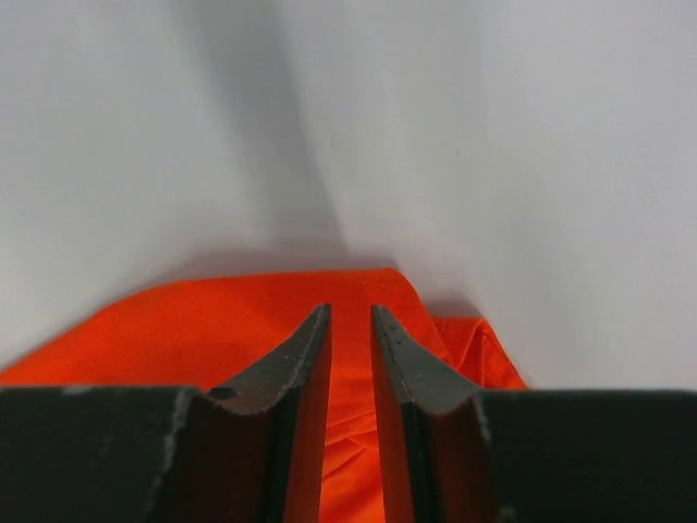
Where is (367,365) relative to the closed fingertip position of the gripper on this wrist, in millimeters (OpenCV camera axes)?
(7, 28, 40)

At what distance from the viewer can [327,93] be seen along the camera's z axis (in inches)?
6.36

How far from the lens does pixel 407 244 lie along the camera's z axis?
0.598ft

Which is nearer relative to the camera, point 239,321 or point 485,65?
point 485,65

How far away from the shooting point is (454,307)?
192mm

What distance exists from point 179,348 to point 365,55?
145 millimetres

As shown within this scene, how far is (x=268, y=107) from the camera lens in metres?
0.163

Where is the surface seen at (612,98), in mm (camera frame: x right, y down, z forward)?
(100, -64, 162)

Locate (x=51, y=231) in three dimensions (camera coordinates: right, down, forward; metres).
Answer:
(-0.129, -0.014, 0.181)

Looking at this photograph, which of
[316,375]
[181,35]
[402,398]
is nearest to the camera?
[402,398]

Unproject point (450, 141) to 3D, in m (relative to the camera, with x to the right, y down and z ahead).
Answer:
(0.038, -0.049, 0.168)

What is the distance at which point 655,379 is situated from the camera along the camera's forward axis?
0.206 metres

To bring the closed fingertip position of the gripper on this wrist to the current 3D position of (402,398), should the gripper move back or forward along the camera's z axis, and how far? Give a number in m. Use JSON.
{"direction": "back", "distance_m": 0.078}

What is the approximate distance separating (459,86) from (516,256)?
75 mm

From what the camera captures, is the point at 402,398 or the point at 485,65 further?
the point at 485,65

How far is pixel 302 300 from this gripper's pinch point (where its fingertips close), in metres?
0.039

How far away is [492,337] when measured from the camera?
0.641 ft

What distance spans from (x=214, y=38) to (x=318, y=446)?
144mm

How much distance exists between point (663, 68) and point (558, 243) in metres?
0.075

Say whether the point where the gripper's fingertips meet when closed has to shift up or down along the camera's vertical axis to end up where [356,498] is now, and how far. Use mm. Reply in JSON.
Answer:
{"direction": "down", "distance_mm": 103}

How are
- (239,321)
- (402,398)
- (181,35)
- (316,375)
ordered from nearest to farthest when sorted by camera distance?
(402,398)
(316,375)
(181,35)
(239,321)

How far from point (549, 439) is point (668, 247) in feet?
0.639

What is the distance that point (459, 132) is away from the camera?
16.6 centimetres

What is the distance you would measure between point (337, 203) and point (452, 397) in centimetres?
11.7

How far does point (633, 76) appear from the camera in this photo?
0.160 m

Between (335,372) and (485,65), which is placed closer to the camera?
(485,65)

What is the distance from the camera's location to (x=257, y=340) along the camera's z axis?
187 millimetres
